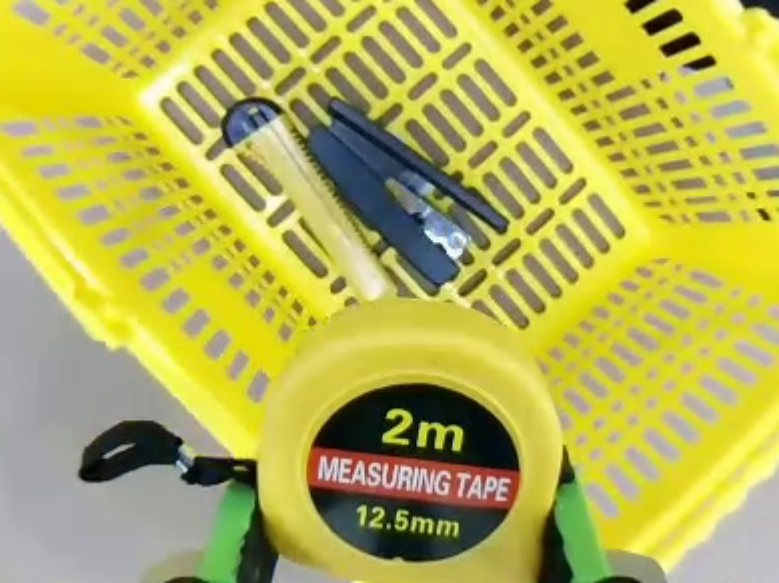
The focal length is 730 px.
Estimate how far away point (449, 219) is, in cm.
40.7
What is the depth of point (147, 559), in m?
0.448
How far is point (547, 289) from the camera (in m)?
0.439
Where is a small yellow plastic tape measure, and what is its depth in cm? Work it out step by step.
Location: (409, 459)
Endpoints: (265, 423), (559, 462)
Size in the image = sqrt((559 - 265)**2 + (462 - 423)**2) = 297 px
Physical size ~ 5.1 cm
Depth = focal length * physical size / size in the image = 730 * 5.1 / 297 = 12.5 cm
